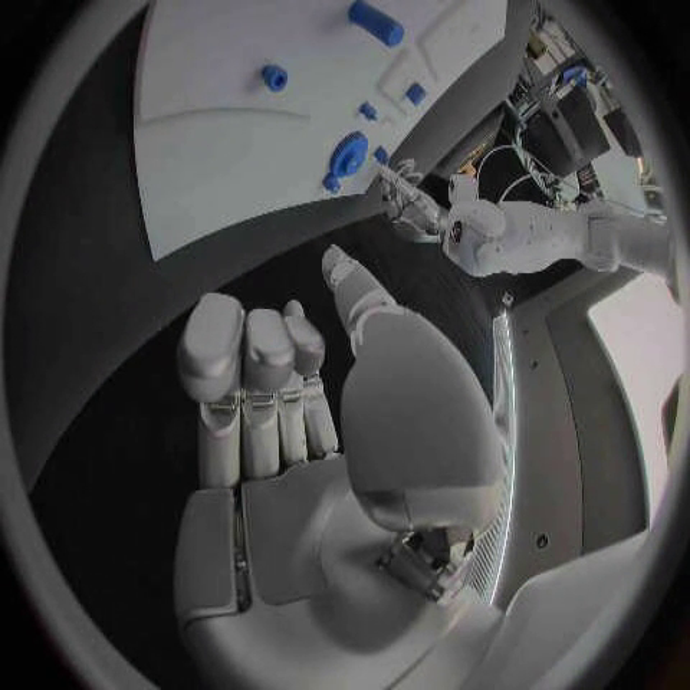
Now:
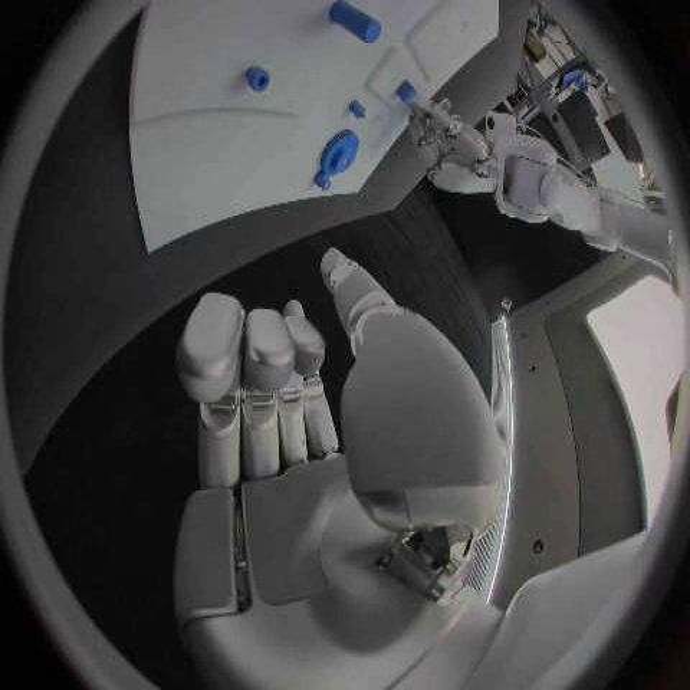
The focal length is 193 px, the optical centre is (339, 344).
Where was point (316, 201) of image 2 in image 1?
[324, 204]
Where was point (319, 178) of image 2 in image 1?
[328, 181]
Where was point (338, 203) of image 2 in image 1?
[345, 205]
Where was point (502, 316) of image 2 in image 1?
[503, 313]
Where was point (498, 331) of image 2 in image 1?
[499, 327]
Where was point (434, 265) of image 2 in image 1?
[436, 263]
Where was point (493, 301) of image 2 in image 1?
[495, 297]
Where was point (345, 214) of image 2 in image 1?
[350, 216]
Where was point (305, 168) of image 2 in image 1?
[315, 171]
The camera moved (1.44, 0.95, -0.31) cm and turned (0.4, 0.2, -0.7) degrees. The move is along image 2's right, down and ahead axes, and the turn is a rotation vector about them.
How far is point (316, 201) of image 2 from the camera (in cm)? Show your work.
In image 1: (324, 204)
Lens distortion: too large to triangulate
Estimated depth ≈ 31.6 cm
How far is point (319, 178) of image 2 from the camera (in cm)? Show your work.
In image 1: (328, 181)
Lens distortion: too large to triangulate
Estimated depth ≈ 23.5 cm
